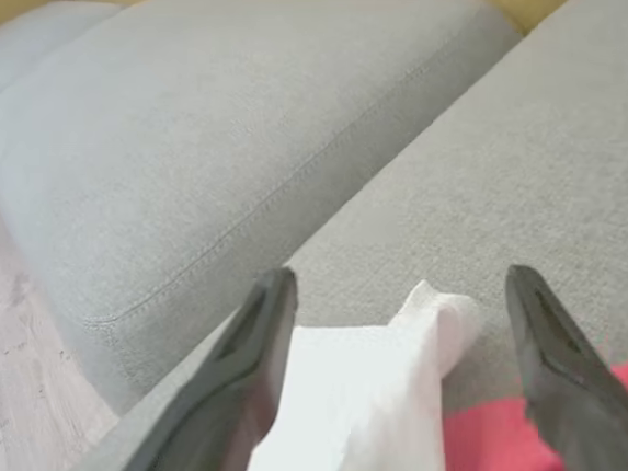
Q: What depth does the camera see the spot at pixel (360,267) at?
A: approx. 27.8 cm
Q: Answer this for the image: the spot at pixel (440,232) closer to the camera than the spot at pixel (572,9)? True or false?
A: true
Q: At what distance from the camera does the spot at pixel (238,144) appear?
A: approx. 50.5 cm
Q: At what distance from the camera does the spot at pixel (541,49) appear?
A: approx. 36.2 cm
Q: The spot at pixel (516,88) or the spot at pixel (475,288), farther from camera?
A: the spot at pixel (516,88)
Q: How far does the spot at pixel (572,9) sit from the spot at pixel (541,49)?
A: approx. 7.9 cm
